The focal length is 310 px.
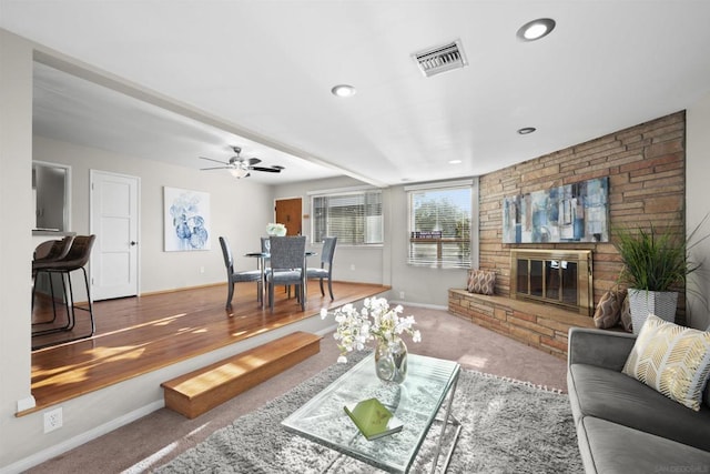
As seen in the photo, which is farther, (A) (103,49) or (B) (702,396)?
(A) (103,49)

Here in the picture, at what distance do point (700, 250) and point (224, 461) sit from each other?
12.5ft

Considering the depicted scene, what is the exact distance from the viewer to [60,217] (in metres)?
4.45

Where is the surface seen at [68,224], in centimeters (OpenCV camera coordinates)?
(-412, -18, 444)

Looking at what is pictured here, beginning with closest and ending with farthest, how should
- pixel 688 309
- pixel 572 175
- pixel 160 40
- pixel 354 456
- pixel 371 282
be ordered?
pixel 354 456 < pixel 160 40 < pixel 688 309 < pixel 572 175 < pixel 371 282

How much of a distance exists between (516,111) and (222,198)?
585cm

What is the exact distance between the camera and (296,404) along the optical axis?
2.26 meters

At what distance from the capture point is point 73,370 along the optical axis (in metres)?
2.20

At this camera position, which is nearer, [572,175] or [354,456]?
[354,456]

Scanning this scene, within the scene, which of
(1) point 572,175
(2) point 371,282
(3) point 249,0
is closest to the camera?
(3) point 249,0

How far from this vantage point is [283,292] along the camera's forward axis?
5.86 metres

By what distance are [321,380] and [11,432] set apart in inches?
72.9

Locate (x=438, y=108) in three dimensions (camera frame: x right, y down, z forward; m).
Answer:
(0.72, -1.10, 2.64)

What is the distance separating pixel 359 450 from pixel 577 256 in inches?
139

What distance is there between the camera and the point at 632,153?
3.08 metres

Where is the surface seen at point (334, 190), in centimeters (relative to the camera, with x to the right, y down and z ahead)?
(-45, -103, 681)

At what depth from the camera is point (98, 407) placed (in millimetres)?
1958

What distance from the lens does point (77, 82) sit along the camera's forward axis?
271 cm

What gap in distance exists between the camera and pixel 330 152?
4.02 metres

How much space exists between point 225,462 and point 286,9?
237cm

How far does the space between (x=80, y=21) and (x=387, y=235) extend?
204 inches

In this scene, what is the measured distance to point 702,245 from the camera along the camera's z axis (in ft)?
8.24
